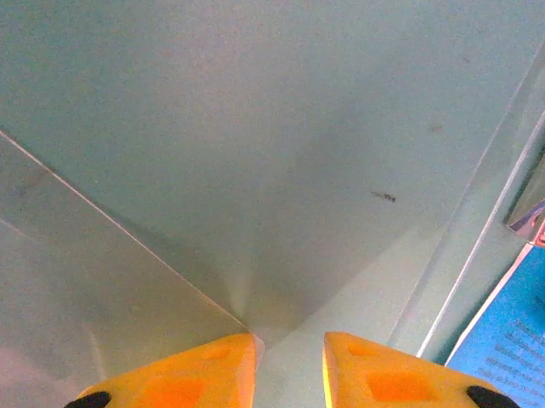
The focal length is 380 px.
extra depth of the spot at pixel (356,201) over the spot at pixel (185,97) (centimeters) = 2.7
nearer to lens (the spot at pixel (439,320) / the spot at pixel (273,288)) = spot at pixel (273,288)
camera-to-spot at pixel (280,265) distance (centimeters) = 8.7
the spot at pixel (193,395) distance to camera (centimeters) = 7.0
